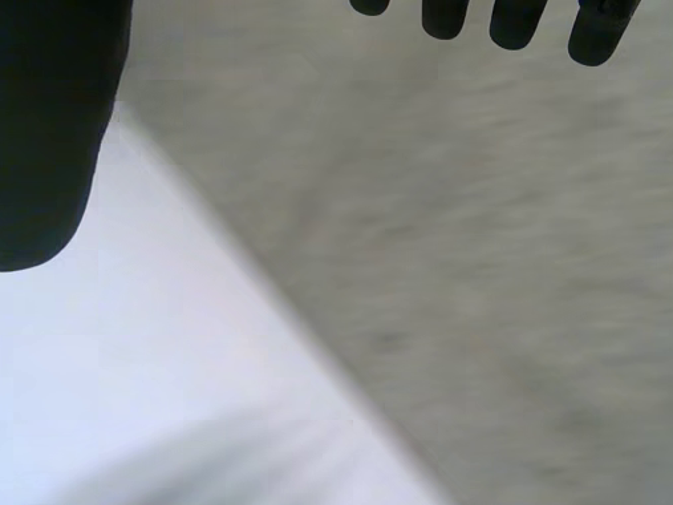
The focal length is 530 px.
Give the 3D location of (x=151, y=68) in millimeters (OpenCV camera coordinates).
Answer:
(-263, -262, 735)

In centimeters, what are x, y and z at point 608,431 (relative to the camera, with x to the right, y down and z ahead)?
(25.5, 16.7, 49.0)

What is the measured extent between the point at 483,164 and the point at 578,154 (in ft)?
0.301

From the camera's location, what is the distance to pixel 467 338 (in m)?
0.546

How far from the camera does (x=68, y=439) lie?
31.5 cm

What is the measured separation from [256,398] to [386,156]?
0.963 feet

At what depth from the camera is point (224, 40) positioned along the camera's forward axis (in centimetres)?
68.3

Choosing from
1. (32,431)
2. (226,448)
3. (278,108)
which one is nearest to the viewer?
(32,431)

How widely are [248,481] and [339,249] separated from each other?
0.945ft

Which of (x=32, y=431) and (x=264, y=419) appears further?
(x=264, y=419)

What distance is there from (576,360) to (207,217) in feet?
1.525

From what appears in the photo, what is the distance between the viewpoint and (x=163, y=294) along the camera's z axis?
1.600 ft

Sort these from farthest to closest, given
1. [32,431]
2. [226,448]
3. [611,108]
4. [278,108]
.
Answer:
[278,108] > [611,108] > [226,448] > [32,431]

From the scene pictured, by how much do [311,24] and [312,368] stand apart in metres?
0.411

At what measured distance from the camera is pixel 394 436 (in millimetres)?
576

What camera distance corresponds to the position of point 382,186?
58.8cm

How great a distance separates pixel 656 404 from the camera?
1.557 feet

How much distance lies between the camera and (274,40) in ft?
2.140

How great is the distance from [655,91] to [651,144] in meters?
0.051

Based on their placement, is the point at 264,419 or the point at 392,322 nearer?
the point at 264,419

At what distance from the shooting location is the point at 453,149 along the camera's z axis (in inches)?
21.89

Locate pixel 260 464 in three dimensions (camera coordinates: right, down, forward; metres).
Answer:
(-0.058, 0.161, 0.408)
